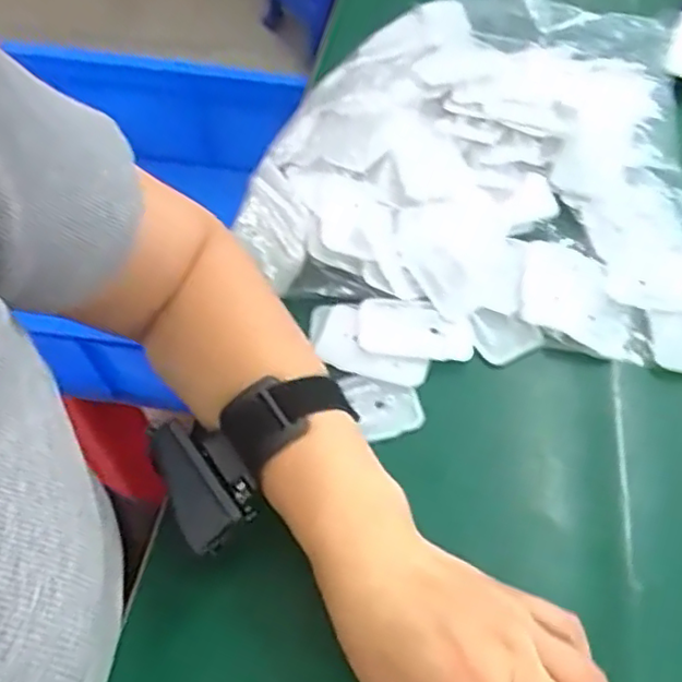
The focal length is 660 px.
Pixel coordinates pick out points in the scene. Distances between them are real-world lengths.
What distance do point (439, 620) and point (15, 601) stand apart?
151 mm

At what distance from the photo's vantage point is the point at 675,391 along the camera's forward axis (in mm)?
376

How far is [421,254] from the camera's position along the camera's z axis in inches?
16.62

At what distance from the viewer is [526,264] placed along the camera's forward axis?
429 millimetres

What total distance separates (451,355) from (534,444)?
7.4 centimetres

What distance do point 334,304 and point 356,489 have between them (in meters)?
0.155

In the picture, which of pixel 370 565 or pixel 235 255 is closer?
pixel 370 565

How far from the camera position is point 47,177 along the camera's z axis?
0.253 m

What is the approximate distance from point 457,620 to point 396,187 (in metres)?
0.276

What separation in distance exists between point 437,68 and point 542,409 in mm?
269

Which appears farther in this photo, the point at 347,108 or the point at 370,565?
the point at 347,108

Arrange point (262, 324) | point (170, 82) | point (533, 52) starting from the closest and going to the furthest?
point (262, 324) → point (533, 52) → point (170, 82)

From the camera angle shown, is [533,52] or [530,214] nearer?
[530,214]

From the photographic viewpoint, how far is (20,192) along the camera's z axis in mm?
241

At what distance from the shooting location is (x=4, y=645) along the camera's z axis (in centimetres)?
20.1

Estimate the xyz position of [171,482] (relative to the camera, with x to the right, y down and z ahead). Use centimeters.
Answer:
(-7.9, 6.7, 32.7)

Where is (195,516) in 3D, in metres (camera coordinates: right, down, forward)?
(-0.066, 0.081, 0.319)

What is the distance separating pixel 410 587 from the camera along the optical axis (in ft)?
0.907

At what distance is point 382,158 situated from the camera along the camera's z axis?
1.454 feet

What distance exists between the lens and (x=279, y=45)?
5.475 feet

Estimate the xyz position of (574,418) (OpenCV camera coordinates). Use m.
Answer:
(0.135, 0.045, 0.373)

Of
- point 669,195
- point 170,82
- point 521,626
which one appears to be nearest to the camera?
point 521,626
